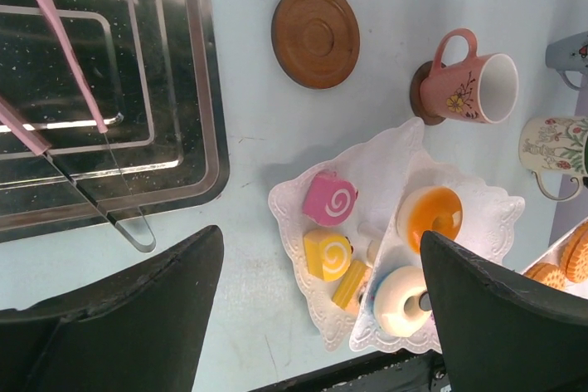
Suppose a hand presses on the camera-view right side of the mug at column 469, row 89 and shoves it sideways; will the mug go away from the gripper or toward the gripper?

toward the gripper

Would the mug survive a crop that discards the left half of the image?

yes

